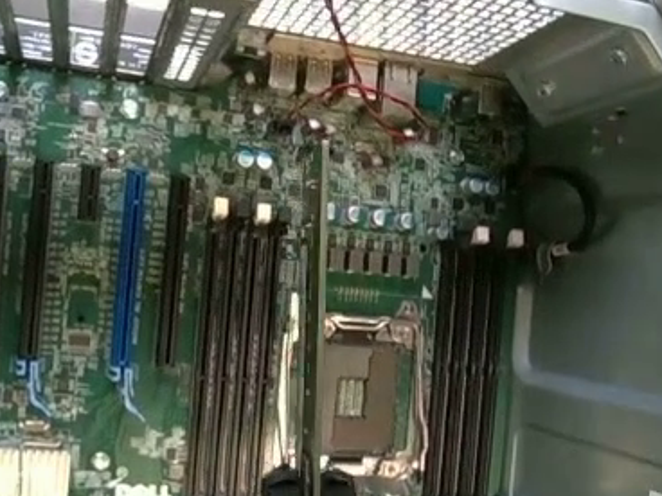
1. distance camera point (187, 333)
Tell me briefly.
From the viewpoint of this photo, point (187, 333) is 33 cm away.
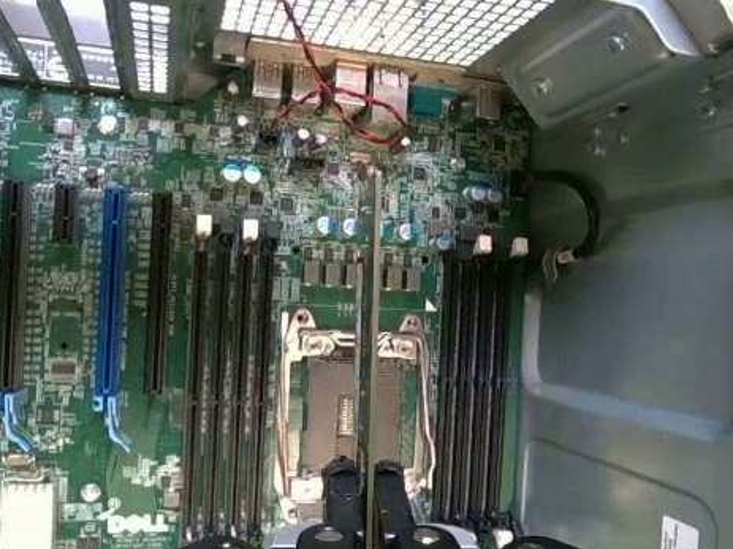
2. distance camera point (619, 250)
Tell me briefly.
From the viewpoint of this photo, point (619, 250) is 28 cm away.
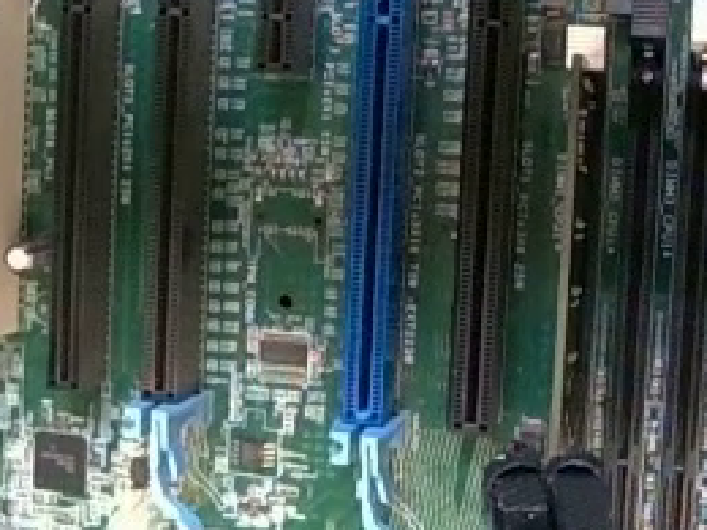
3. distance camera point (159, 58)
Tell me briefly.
From the viewpoint of this photo, point (159, 58) is 21 cm away.
